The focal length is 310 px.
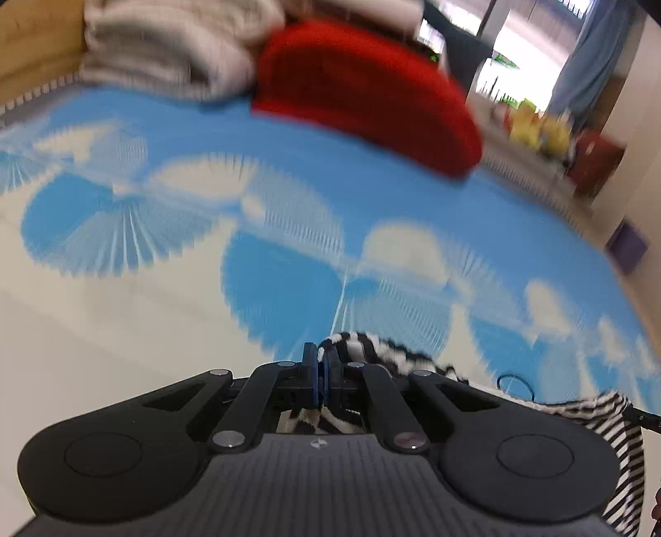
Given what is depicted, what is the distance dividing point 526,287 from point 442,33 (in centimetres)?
68.0

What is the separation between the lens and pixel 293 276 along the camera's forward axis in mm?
295

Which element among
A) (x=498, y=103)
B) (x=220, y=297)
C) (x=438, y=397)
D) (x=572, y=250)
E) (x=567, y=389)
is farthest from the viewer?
(x=498, y=103)

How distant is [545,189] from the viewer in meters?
1.055

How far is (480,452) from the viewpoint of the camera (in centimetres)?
5.0

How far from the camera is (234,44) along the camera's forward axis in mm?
504

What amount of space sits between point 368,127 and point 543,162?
94.3cm

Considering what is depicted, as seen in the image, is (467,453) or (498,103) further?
(498,103)

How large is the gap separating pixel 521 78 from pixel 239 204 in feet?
6.841

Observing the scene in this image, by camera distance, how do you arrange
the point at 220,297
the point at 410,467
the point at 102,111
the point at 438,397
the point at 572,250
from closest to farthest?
the point at 410,467 < the point at 438,397 < the point at 220,297 < the point at 102,111 < the point at 572,250

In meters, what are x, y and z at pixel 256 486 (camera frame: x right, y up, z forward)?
(-0.012, -0.038, 0.045)

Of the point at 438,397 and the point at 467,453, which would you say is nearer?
the point at 467,453

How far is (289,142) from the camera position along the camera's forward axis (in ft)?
1.725

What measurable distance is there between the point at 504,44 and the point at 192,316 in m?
2.202

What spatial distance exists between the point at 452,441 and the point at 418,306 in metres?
0.282

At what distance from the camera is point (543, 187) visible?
3.459 feet

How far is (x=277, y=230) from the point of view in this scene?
0.337m

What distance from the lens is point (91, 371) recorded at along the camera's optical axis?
164mm

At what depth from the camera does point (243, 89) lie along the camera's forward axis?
1.919 ft

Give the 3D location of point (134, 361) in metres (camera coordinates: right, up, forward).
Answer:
(-0.138, -0.062, 0.184)

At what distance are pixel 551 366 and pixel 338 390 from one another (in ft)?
1.327

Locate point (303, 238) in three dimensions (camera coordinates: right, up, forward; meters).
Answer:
(-0.023, 0.042, 0.341)

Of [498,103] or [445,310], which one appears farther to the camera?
[498,103]
